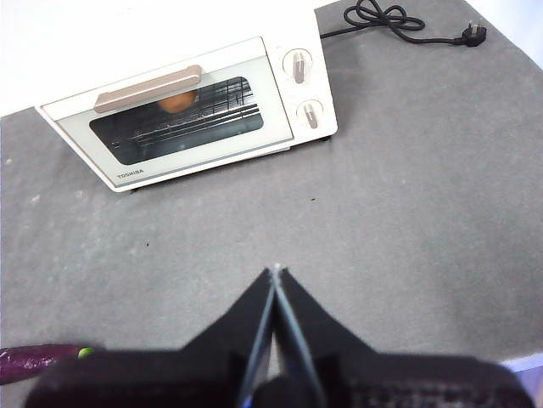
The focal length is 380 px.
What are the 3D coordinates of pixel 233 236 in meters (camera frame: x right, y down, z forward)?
(-0.061, 0.046, 0.521)

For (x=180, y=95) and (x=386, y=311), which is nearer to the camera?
(x=386, y=311)

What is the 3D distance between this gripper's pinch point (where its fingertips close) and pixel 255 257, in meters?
0.362

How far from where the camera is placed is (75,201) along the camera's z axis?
647mm

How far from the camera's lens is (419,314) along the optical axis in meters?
0.397

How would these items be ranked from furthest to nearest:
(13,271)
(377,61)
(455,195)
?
(377,61) → (13,271) → (455,195)

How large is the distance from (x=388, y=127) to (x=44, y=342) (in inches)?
21.84

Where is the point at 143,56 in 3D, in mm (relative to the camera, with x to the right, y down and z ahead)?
(-162, -176, 462)

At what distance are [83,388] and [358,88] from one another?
653 millimetres

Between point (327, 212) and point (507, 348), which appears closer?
point (507, 348)

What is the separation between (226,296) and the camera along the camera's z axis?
468mm

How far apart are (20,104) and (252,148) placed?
25.74 inches

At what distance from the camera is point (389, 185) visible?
0.509 m

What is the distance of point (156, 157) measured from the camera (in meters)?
0.563

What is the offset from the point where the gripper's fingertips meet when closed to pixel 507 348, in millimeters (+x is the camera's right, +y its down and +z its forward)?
(214, 110, 224)

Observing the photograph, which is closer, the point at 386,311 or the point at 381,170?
the point at 386,311

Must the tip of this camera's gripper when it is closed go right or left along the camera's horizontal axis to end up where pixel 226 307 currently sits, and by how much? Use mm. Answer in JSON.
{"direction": "left", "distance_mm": 62}

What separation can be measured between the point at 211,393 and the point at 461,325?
391 mm

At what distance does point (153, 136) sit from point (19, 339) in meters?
0.322

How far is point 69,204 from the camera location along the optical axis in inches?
25.51

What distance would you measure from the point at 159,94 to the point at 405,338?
0.385 meters

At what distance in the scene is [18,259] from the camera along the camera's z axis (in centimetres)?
59.7

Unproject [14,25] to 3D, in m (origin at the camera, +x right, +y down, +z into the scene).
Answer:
(-0.522, -0.352, 0.754)

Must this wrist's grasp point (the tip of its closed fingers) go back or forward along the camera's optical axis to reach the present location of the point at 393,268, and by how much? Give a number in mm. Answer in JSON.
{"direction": "forward", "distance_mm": 302}

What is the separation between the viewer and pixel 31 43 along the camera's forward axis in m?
0.790

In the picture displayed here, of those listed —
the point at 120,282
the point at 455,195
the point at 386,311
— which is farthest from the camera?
the point at 120,282

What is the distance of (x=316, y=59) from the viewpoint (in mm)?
463
